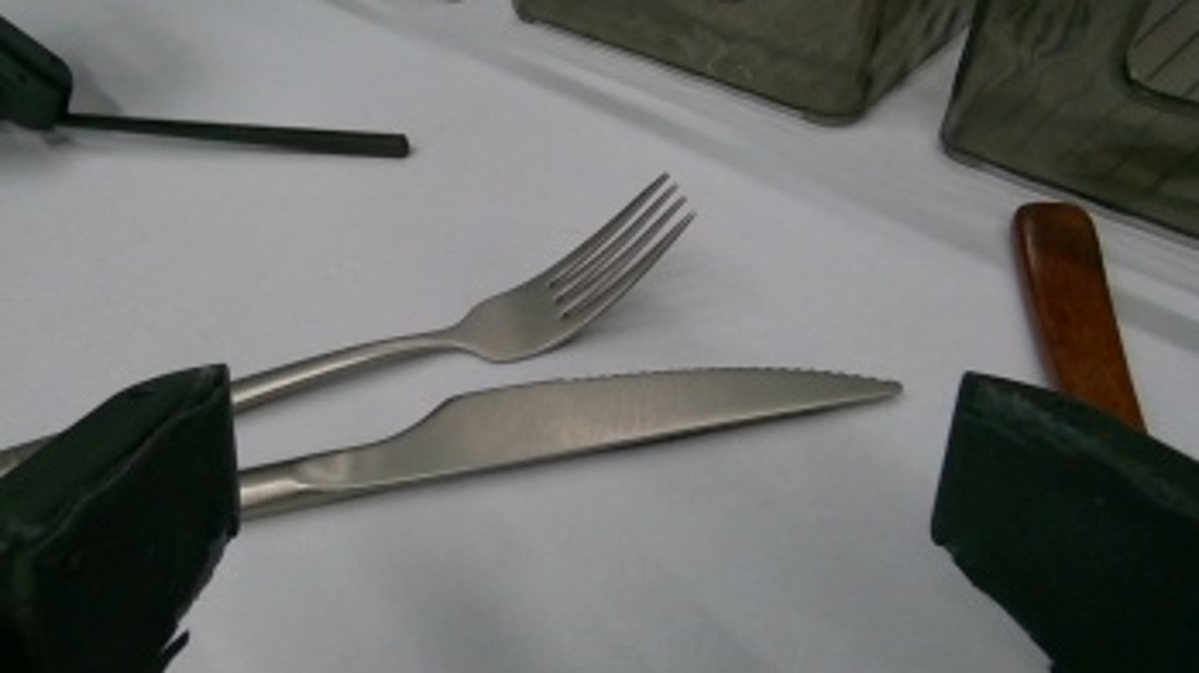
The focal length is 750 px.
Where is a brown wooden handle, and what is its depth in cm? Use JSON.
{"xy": [1056, 238], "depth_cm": 16.9}
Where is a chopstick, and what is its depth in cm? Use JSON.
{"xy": [348, 142], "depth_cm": 25.2}
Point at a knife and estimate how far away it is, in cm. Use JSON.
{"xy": [496, 430], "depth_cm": 16.5}
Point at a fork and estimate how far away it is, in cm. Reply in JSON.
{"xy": [527, 321], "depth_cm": 18.6}
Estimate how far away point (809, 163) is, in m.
0.210
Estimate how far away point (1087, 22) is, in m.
0.163
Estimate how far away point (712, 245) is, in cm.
19.5
